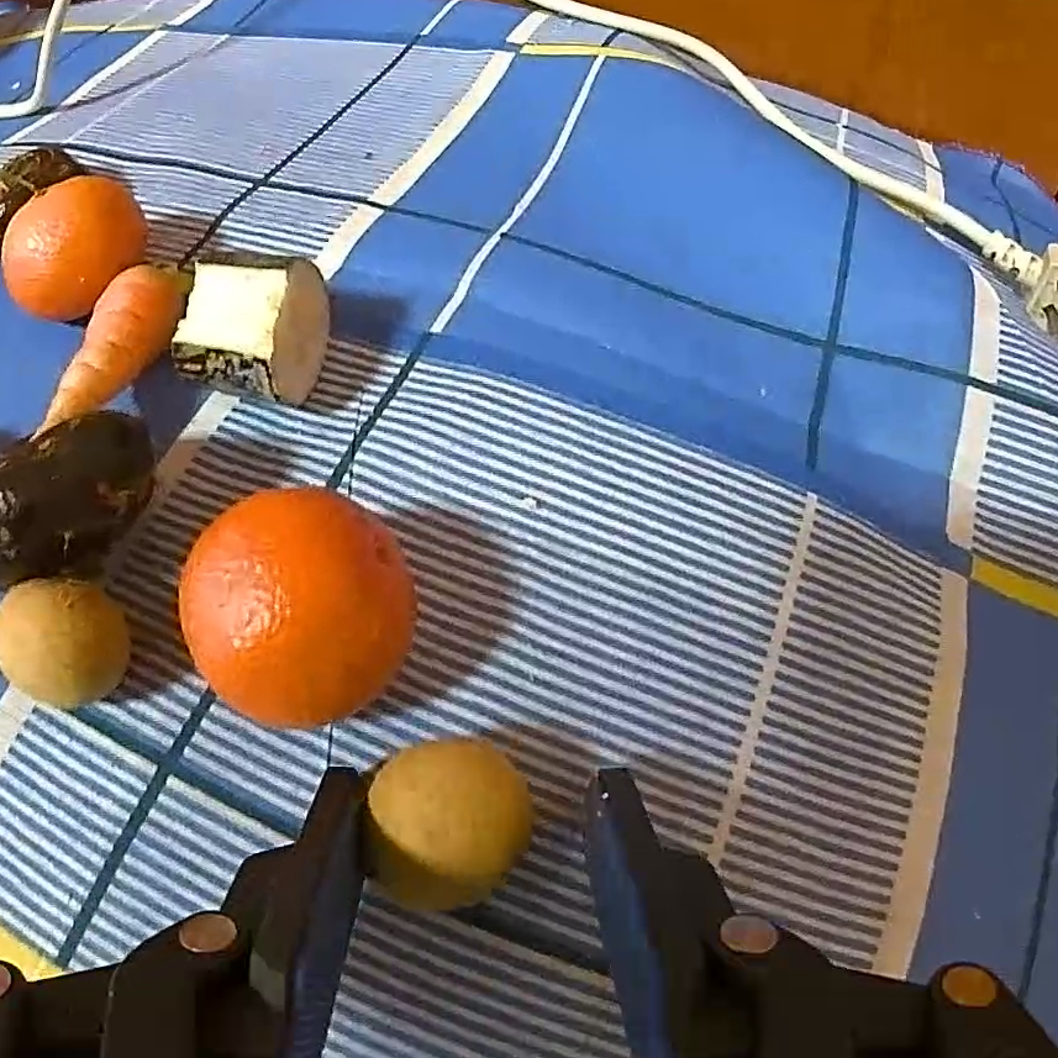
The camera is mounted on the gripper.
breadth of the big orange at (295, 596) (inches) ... 1.5
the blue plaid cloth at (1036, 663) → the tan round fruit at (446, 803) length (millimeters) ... 137
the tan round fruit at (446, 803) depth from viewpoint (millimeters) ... 105
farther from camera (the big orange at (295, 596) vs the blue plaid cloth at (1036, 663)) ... blue plaid cloth
